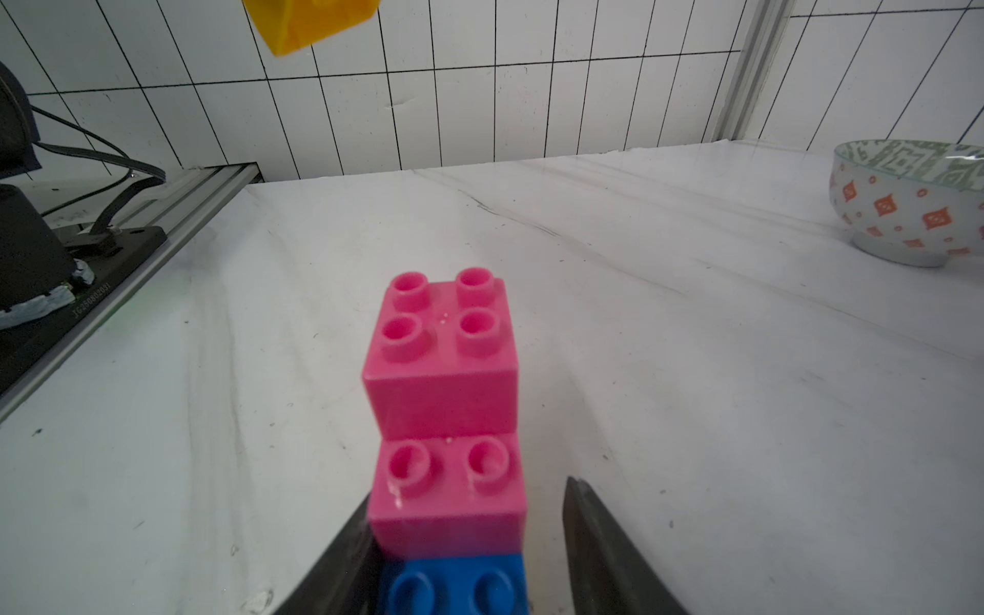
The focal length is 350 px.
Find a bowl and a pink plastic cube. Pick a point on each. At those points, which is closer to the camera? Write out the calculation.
Bowl: pixel (883, 208), depth ≈ 21.5 cm
Pink plastic cube: pixel (442, 366), depth ≈ 6.9 cm
Compare the depths: 6.9 < 21.5
Closer: pink plastic cube
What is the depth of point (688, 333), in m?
0.191
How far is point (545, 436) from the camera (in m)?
0.145
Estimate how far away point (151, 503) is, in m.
0.129
